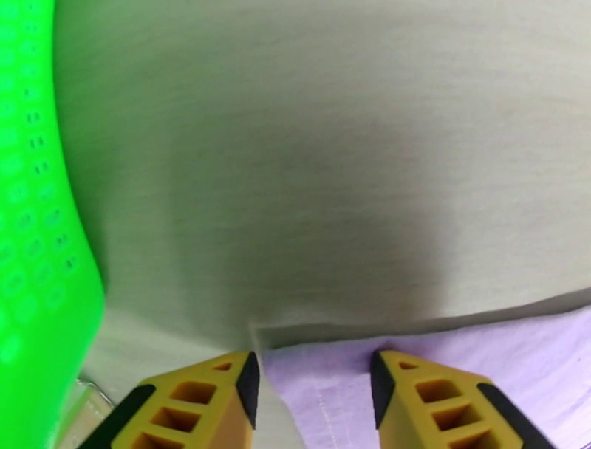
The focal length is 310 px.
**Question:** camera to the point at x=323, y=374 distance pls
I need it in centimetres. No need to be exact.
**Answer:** 9

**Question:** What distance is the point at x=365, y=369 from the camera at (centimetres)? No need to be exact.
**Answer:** 9

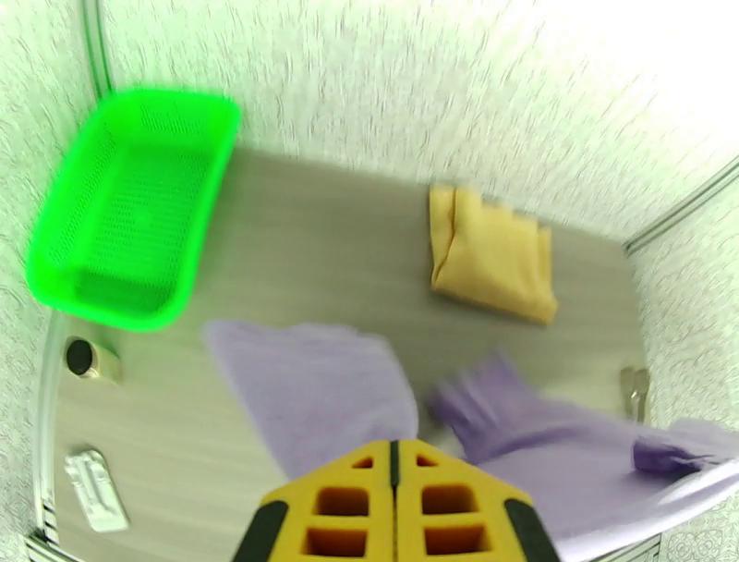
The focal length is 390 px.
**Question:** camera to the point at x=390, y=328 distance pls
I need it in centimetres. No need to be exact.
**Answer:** 57

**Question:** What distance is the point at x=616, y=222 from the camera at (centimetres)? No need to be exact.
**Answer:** 76

